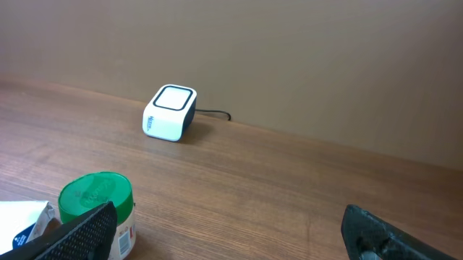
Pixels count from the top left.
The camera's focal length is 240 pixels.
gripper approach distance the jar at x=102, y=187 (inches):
4.7
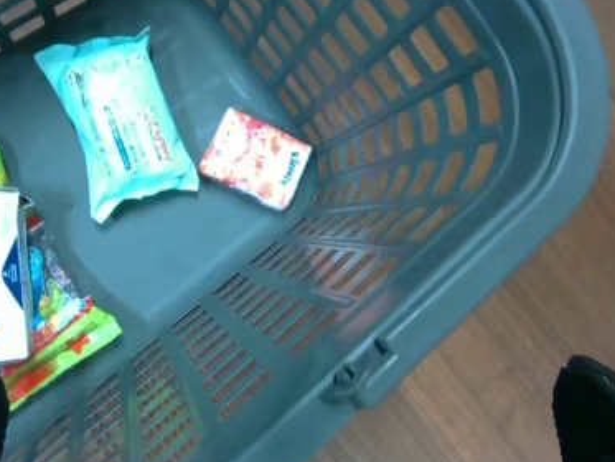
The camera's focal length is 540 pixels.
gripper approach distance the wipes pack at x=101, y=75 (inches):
12.1
